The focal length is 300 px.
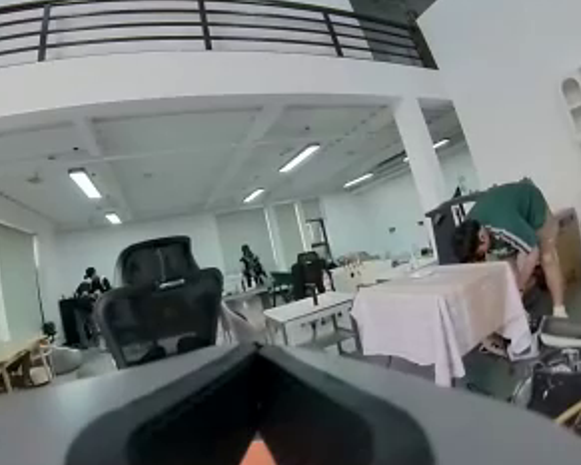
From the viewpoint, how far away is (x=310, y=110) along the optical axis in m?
3.120

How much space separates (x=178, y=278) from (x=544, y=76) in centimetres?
331.9

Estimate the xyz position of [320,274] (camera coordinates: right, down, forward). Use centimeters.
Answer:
(36.1, 50.8, 363.5)

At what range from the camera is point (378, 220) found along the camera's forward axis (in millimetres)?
5025

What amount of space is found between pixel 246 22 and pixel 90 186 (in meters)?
2.648

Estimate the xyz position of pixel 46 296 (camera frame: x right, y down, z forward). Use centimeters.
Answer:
(-386.2, 111.1, 399.5)

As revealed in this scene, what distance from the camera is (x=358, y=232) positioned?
193.90 inches

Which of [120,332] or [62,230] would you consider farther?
[62,230]

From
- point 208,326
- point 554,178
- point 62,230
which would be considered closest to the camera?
point 208,326

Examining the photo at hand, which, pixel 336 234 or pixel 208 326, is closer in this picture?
pixel 208 326

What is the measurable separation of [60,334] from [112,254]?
1625 mm

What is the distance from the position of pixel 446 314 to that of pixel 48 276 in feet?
17.388

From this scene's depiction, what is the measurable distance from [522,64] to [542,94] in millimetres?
361

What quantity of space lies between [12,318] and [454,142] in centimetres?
713.5

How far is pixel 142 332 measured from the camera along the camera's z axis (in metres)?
1.012

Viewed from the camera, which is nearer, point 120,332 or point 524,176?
point 120,332

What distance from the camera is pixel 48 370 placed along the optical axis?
2.933 meters

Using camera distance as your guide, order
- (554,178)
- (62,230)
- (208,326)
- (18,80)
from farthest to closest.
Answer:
(62,230) > (554,178) > (18,80) > (208,326)

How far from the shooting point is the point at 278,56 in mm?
2409

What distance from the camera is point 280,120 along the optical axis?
10.516ft

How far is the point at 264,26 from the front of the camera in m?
2.544

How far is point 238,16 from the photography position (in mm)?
2469

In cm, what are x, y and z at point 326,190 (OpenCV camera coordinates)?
(59.1, -68.0, 487.7)
